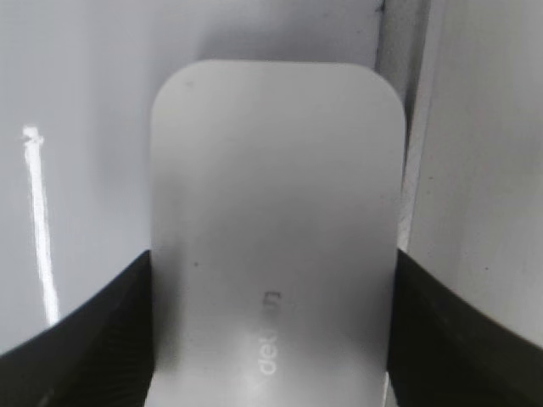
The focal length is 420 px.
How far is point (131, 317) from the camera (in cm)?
8.8
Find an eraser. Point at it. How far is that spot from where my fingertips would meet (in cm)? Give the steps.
Where the fingertips would meet: pixel (269, 275), depth ~ 12.1 cm
Eraser: pixel (277, 196), depth ~ 9.8 cm
Ahead = object depth - fingertip depth = 9.8 - 12.1 = -2.3 cm
Right of the fingertips ~ 0.2 cm
Down from the fingertips ~ -2.3 cm
Distance = sqrt(ahead**2 + right**2 + down**2) = sqrt((-2.3)**2 + 0.2**2 + (-2.3)**2) = 3.3 cm
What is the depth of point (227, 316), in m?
0.101
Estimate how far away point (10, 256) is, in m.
0.157
